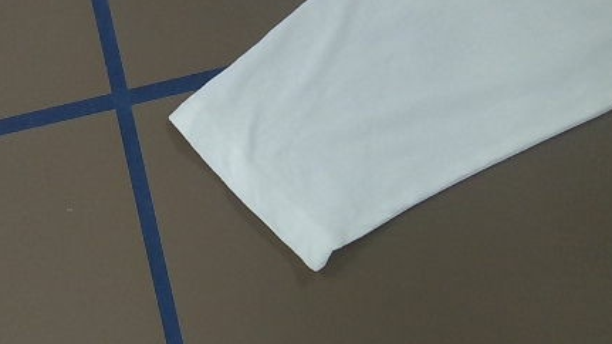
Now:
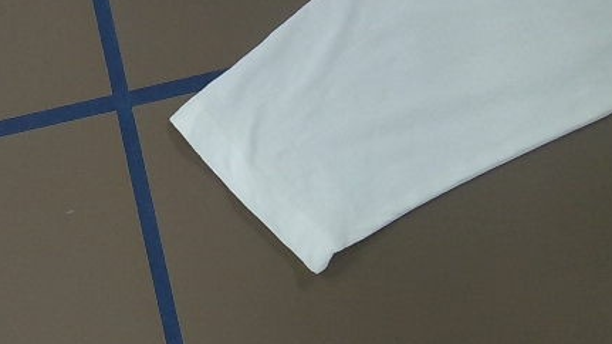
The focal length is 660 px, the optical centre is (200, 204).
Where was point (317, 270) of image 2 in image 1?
[316, 268]
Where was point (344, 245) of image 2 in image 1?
[343, 243]
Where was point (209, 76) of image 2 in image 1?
[207, 74]
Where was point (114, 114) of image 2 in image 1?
[113, 113]
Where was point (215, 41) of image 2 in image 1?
[213, 40]
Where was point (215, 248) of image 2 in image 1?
[214, 246]
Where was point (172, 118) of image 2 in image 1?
[171, 117]
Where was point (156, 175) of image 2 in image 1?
[155, 174]
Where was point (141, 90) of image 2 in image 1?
[140, 88]
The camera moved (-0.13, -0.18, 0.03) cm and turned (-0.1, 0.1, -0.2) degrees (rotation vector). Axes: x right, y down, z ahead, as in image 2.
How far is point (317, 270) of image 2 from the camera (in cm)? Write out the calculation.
Match in image 1: (316, 268)
Lens distortion: small
Corrected for the turn = (316, 268) rotated by (0.1, -0.1, 0.2) degrees = (315, 267)
Parallax in y = 267 - 270 = -3 px, too small to triangulate
Depth by eye: about 38.5 cm
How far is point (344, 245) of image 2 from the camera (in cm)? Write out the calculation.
Match in image 1: (343, 243)
Lens distortion: small
Corrected for the turn = (343, 243) rotated by (0.1, -0.1, 0.2) degrees = (342, 242)
Parallax in y = 242 - 245 = -3 px, too small to triangulate
Depth by eye: about 38.5 cm
